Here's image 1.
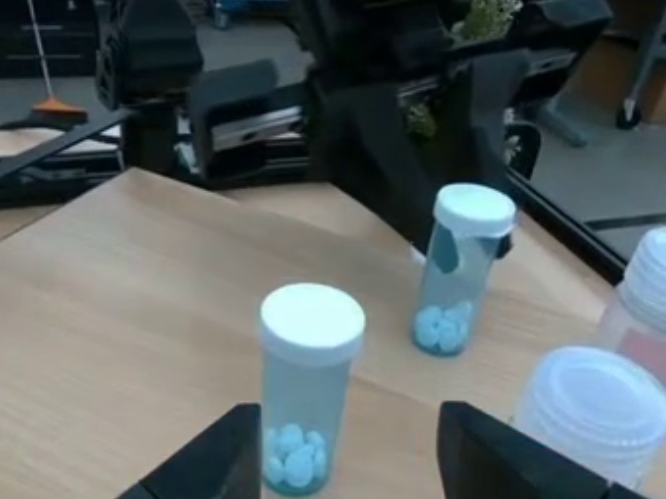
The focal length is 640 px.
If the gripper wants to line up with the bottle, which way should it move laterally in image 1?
right
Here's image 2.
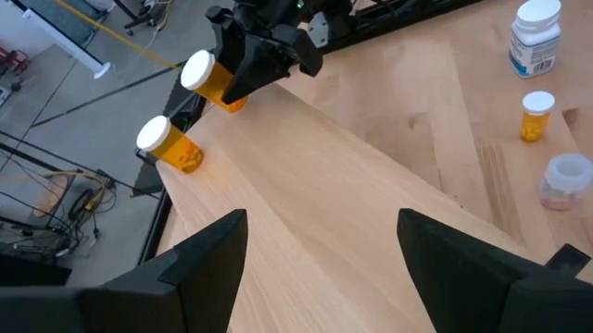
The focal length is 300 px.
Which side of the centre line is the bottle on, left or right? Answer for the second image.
right
